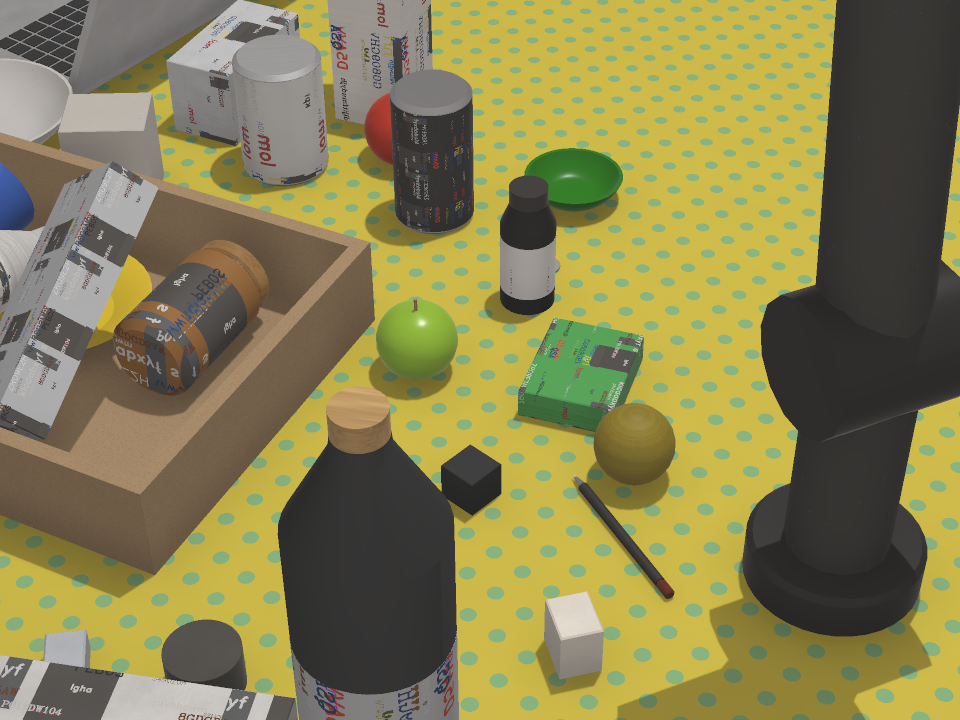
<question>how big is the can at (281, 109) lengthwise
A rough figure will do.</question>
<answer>13 centimetres</answer>
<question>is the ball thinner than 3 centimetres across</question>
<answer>no</answer>
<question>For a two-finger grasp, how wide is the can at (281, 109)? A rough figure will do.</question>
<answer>7 centimetres</answer>
